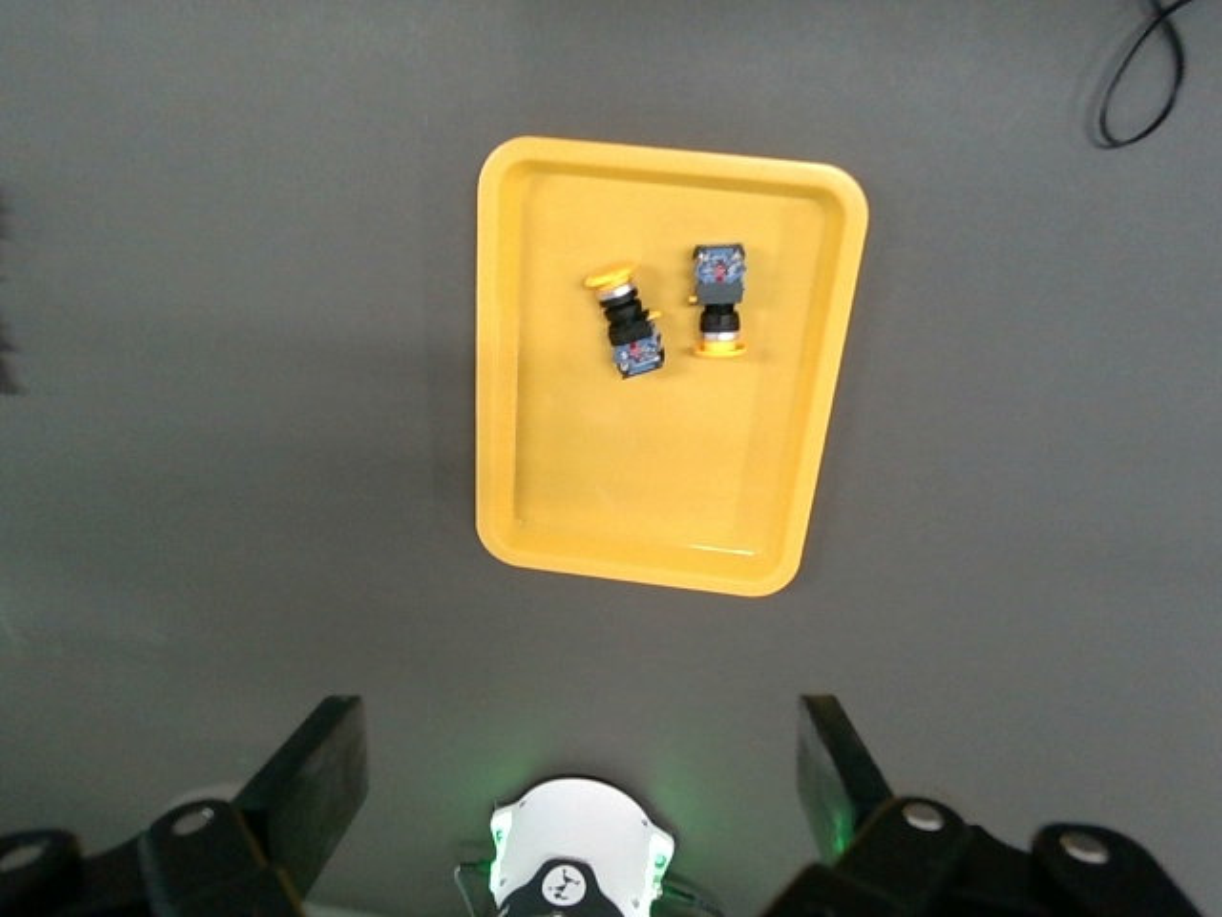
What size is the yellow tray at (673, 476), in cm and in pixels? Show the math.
True span ~ 33.5 cm
Edges: (633, 580), (678, 152)
Span in pixels = sqrt((678 - 633)**2 + (580 - 152)**2) = 430 px
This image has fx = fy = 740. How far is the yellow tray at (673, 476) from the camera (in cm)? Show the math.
Depth = focal length * true span / span in pixels = 740 * 33.5 / 430 = 57.7 cm
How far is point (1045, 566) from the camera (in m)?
0.602
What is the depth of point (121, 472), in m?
0.671
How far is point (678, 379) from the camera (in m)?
0.576
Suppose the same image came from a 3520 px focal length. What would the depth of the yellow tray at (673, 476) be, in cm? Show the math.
Depth = focal length * true span / span in pixels = 3520 * 33.5 / 430 = 274.2 cm
